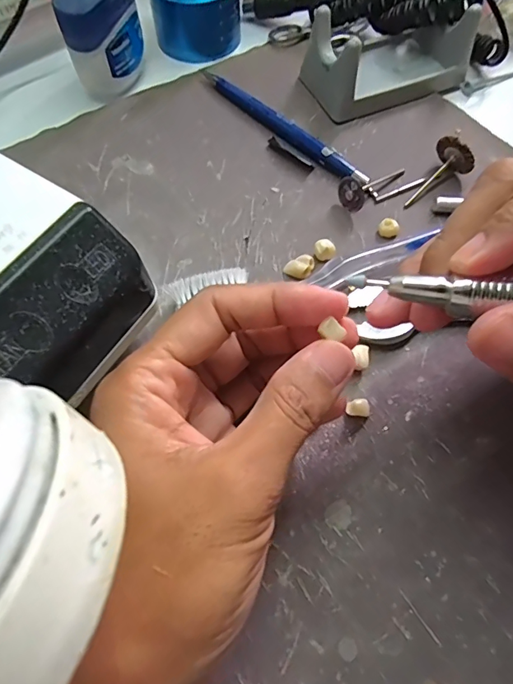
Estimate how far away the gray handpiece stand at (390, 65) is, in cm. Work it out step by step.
Edges: (301, 65), (469, 65)
Actual span across the view ≈ 10.3 cm
Apparent span = 469 - 301 = 168 px
Focal length ≈ 440 px
Depth = focal length · actual span / apparent span = 440 · 10.3 / 168 = 27.0 cm
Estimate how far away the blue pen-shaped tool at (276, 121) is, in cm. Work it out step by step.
Edges: (204, 73), (367, 183)
Actual span across the view ≈ 11.9 cm
Apparent span = √((367 - 204)² + (183 - 73)²) = 197 px
Depth = focal length · actual span / apparent span = 440 · 11.9 / 197 = 26.6 cm
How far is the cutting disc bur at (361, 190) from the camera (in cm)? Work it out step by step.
Edges: (349, 212), (403, 169)
Actual span across the view ≈ 3.8 cm
Apparent span = √((403 - 349)² + (212 - 169)²) = 69 px
Depth = focal length · actual span / apparent span = 440 · 3.8 / 69 = 24.2 cm
